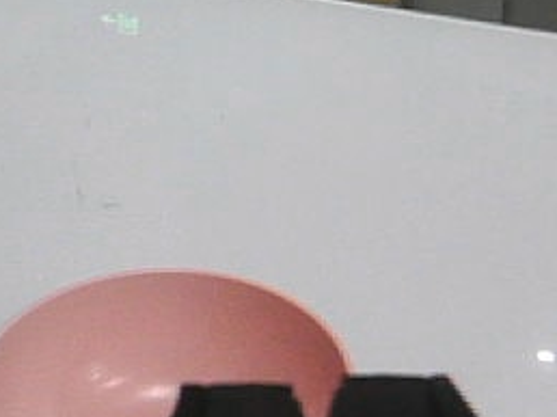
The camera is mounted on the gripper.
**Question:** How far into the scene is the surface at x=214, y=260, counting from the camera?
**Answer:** 54.7 cm.

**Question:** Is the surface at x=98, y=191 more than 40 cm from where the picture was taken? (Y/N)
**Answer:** Y.

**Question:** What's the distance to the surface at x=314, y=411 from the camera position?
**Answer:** 38.9 cm.

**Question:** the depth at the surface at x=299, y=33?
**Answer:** 82.7 cm.

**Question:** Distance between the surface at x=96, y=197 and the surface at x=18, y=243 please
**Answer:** 6.1 cm.

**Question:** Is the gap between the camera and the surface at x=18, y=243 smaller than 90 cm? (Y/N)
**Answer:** Y.

